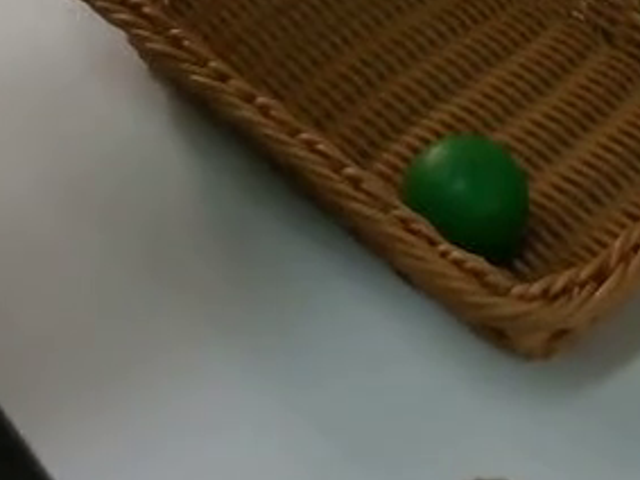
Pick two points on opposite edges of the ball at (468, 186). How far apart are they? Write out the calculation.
Physical size ≈ 4.5 cm
Opposite edges: (426, 150), (525, 236)
Size in pixels = sqrt((525 - 426)^2 + (236 - 150)^2) = 131 px
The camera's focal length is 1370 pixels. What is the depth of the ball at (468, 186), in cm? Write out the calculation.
Distance from the camera = focal length * physical size / size in pixels = 1370 * 4.5 / 131 = 47.1 cm
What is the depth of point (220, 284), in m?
0.496
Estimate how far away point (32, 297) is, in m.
0.495
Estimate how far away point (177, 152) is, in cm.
54.1
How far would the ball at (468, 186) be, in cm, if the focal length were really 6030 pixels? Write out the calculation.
Distance from the camera = focal length * physical size / size in pixels = 6030 * 4.5 / 131 = 207.1 cm
